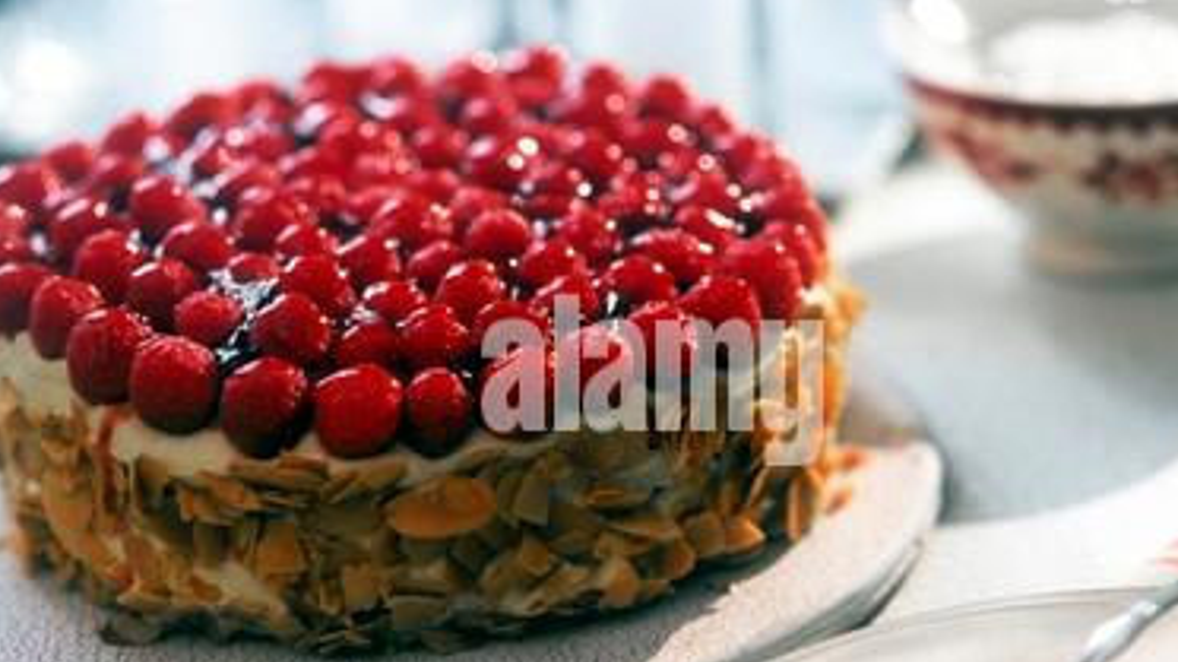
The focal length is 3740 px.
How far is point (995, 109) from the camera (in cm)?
103.2
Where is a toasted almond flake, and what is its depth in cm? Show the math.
Pixel: (441, 508)
Edge pixels: (387, 517), (492, 502)
Size in pixels = √((492 - 387)² + (517 - 502)²) = 106 px
True size ≈ 2.4 cm
Depth = focal length · true size / size in pixels = 3740 · 2.4 / 106 = 84.7 cm
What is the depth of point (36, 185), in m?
0.94
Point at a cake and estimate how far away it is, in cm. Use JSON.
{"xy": [365, 365], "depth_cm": 83.9}
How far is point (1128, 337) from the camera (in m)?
1.03
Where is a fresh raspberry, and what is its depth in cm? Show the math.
Pixel: (106, 353)
Edge pixels: (90, 403), (118, 308)
Size in pixels = √((118 - 90)² + (403 - 308)²) = 99 px
True size ≈ 2.3 cm
Depth = focal length · true size / size in pixels = 3740 · 2.3 / 99 = 86.9 cm
